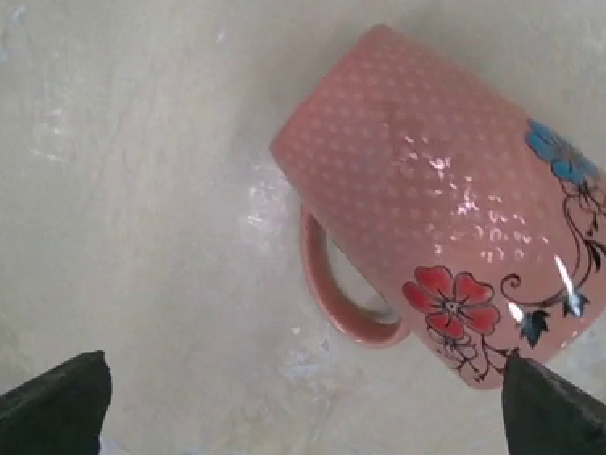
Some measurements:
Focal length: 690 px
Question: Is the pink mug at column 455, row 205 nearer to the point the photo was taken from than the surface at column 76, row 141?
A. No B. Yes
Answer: B

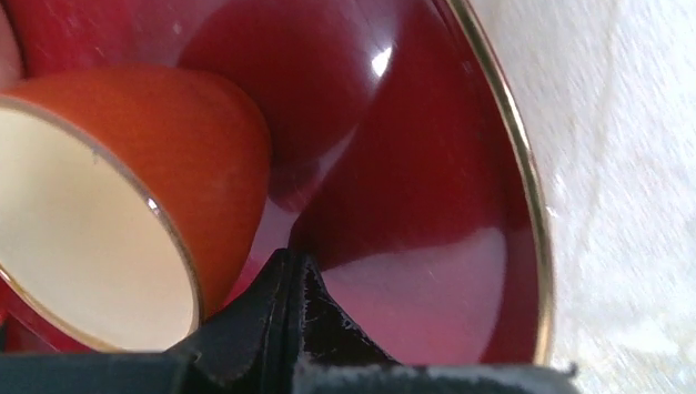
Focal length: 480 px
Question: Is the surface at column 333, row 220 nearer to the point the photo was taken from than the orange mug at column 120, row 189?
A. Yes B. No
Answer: B

